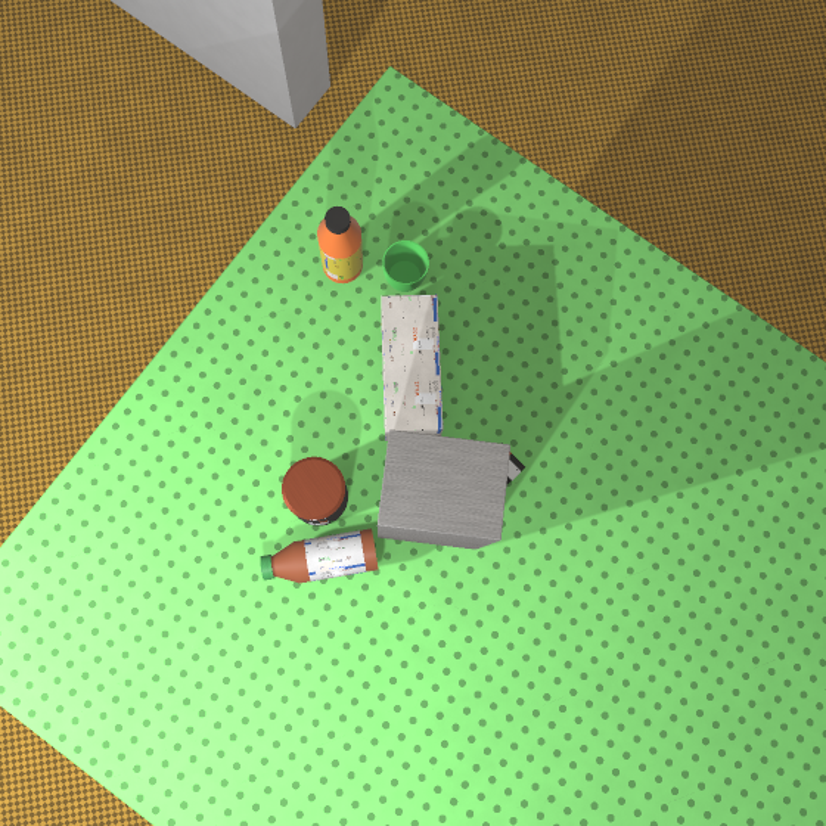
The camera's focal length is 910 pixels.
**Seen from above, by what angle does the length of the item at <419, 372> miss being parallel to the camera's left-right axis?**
88 degrees.

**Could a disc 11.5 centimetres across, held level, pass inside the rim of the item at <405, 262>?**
Nope.

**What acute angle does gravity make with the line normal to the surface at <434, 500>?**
0 degrees.

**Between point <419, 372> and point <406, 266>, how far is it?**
18.3 centimetres.

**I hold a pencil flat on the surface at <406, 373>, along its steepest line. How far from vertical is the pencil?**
90 degrees.

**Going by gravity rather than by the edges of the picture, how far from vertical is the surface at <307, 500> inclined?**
90 degrees.

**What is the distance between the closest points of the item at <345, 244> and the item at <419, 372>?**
6.0 centimetres.

